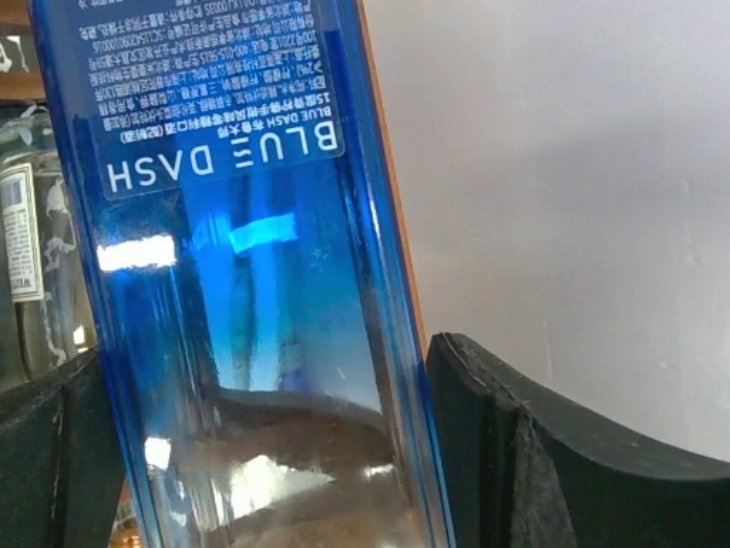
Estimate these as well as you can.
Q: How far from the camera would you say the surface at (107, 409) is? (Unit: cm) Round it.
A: 12
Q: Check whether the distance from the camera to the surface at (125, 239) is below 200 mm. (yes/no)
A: yes
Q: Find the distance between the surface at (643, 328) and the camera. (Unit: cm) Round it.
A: 25
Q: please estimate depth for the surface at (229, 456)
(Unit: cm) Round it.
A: 12
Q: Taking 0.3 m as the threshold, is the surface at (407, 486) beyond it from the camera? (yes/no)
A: no
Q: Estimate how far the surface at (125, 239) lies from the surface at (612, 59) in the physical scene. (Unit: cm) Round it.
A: 20
